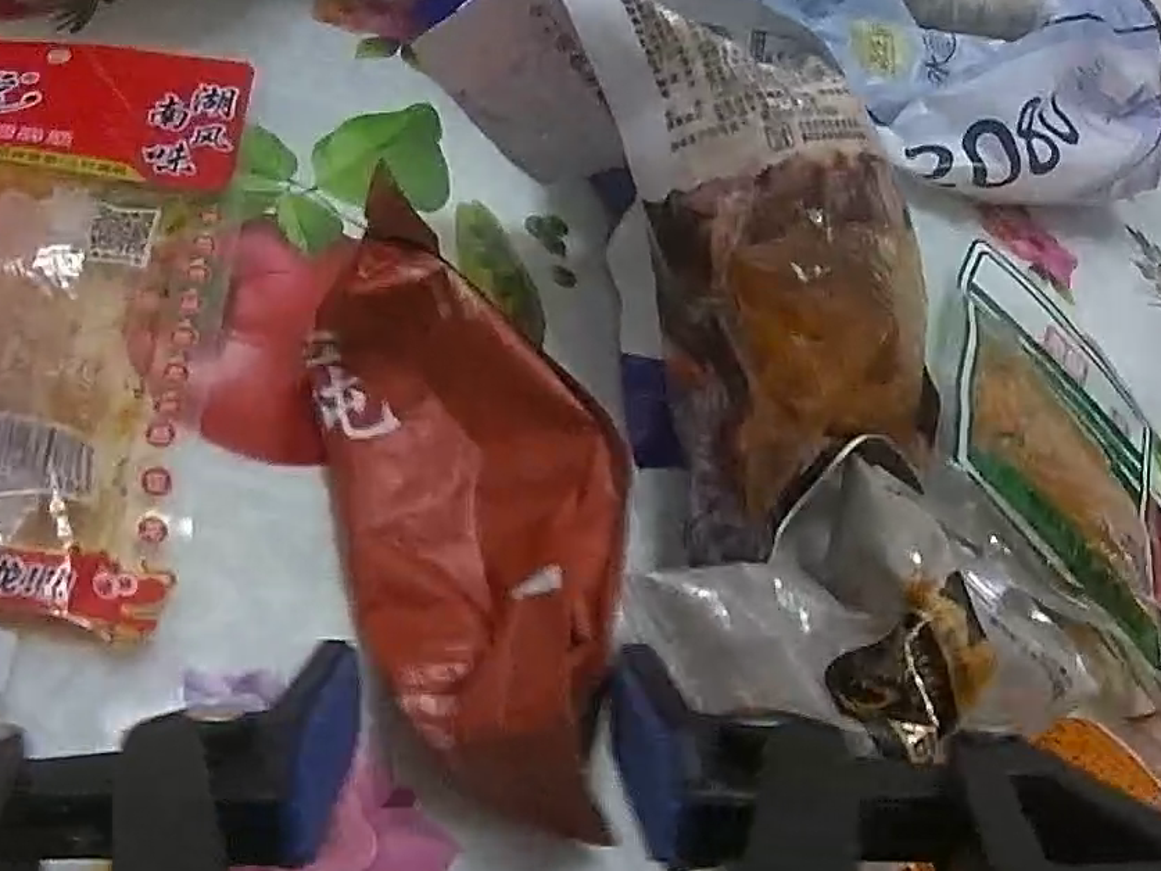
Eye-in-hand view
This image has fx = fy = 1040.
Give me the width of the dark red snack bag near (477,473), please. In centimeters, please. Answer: 5.2 cm
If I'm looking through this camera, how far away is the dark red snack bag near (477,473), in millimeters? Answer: 184 mm
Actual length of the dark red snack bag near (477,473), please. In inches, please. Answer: 4.0 in
